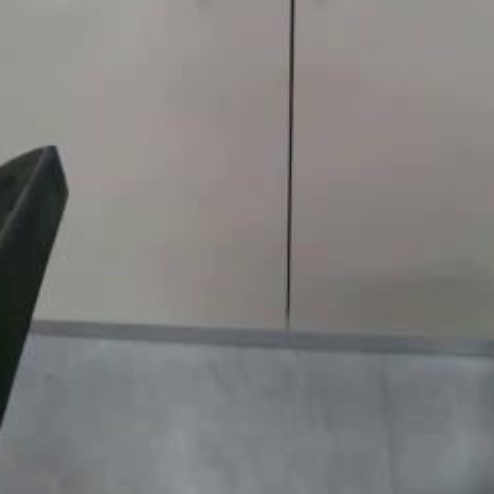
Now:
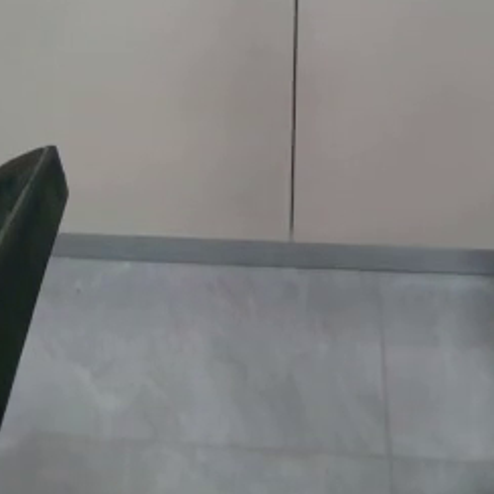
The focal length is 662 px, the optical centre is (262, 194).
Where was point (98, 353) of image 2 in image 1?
[70, 453]
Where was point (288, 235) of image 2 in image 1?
[284, 324]
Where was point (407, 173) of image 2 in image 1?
[422, 263]
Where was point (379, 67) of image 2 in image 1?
[391, 155]
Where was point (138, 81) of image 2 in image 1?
[106, 169]
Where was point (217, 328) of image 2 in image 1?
[205, 423]
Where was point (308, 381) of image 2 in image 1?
[308, 489]
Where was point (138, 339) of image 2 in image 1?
[116, 436]
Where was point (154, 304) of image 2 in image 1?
[135, 393]
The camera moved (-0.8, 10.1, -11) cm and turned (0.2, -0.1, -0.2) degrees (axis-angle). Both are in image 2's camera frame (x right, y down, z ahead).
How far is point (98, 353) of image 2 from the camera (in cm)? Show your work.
Same point in image 1: (70, 453)
Lens distortion: small
Corrected for the turn = (70, 453) rotated by (-0.2, 0.1, 0.2) degrees = (70, 455)
Parallax in y = 455 − 353 = 102 px
Pixels from centre = 455 − 194 = 261 px
Depth = (focal length × move down − pixels from centre × move ahead) ÷ parallax = (662 × 10.1 − 261 × (-11)) ÷ 102 = (6686.2 − (-2871)) ÷ 102 = 9557.2 ÷ 102 = 93.7 cm
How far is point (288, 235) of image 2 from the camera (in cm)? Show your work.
Same point in image 1: (284, 324)
Lens distortion: small
Corrected for the turn = (284, 324) rotated by (-0.2, 0.1, 0.2) degrees = (285, 326)
Parallax in y = 326 − 235 = 91 px
Pixels from centre = 326 − 194 = 132 px
Depth = (focal length × move down − pixels from centre × move ahead) ÷ parallax = (662 × 10.1 − 132 × (-11)) ÷ 91 = (6686.2 − (-1452)) ÷ 91 = 8138.2 ÷ 91 = 89.4 cm
